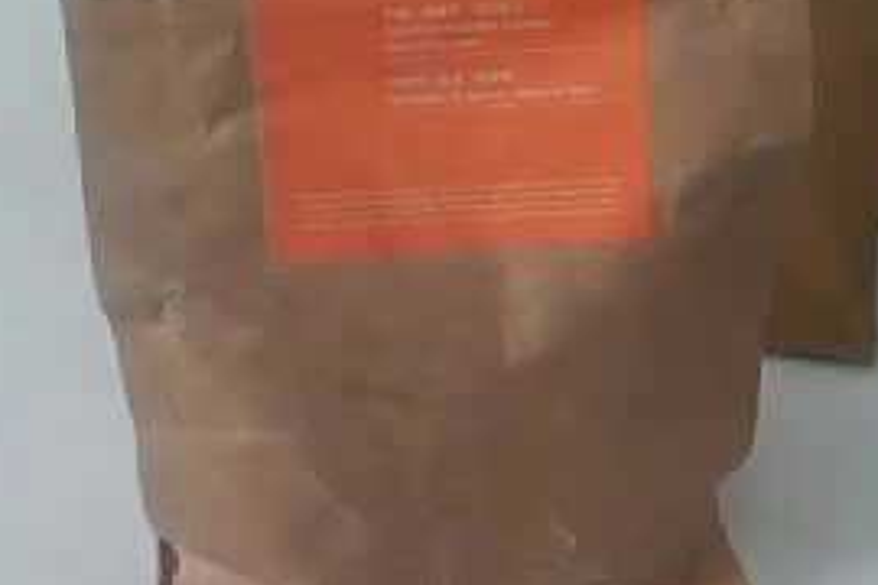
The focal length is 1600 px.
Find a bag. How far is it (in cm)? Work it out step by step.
Position in the image: (434, 8)
Edges: (93, 236), (797, 154)
Span in the image = √((797 − 93)² + (236 − 154)²) = 709 px
Real span ≈ 12.3 cm
Depth = focal length × real span / span in the image = 1600 × 12.3 / 709 = 27.8 cm
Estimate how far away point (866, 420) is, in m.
0.394
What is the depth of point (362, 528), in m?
0.298
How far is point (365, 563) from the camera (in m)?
0.303
